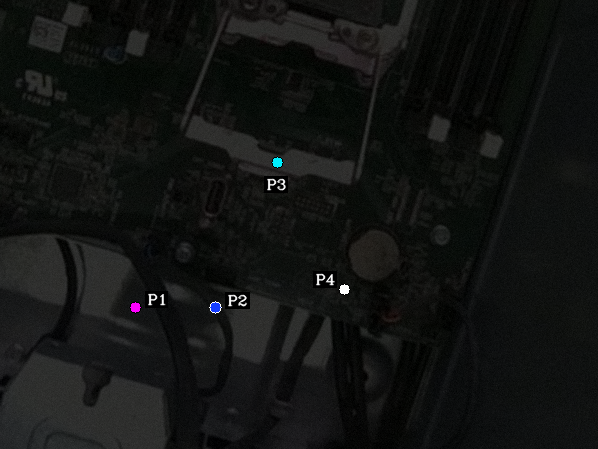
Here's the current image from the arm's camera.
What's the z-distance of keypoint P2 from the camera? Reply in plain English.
In this image, the depth of keypoint P2 is roughly 270 mm.
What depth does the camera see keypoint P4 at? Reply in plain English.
From the lens, keypoint P4 is about 291 mm away.
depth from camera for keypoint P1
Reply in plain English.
From the lens, keypoint P1 is about 306 mm away.
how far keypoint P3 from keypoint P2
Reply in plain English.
A straight line from keypoint P3 to keypoint P2 would be 60 mm long.
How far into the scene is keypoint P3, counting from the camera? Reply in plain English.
From the lens, keypoint P3 is about 281 mm away.
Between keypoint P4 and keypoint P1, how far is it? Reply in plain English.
Measured in 3D, the distance from keypoint P1 to keypoint P4 is 87 mm.
